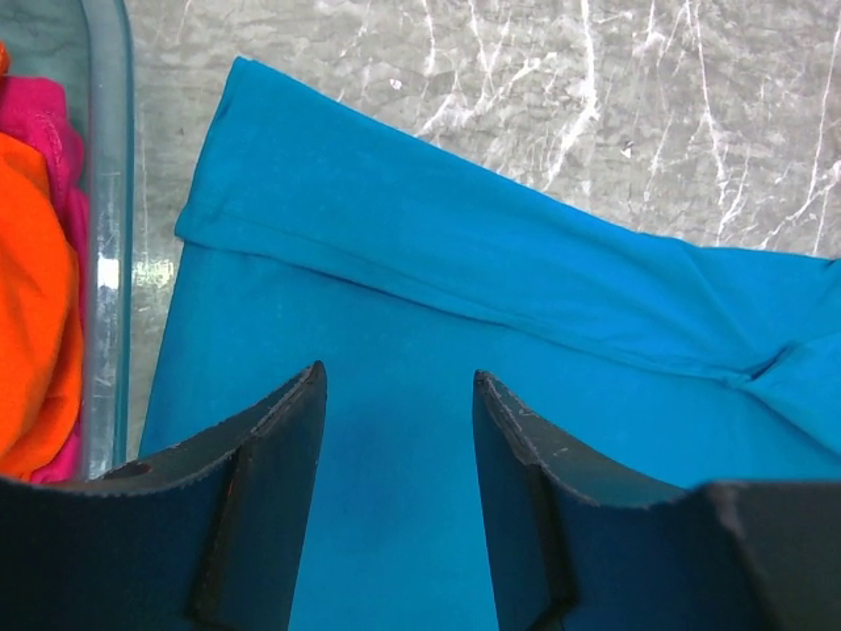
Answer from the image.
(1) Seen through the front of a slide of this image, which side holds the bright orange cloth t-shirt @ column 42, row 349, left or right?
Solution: left
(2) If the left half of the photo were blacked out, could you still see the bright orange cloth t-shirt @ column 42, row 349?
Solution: no
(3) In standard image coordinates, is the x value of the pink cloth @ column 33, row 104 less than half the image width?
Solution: yes
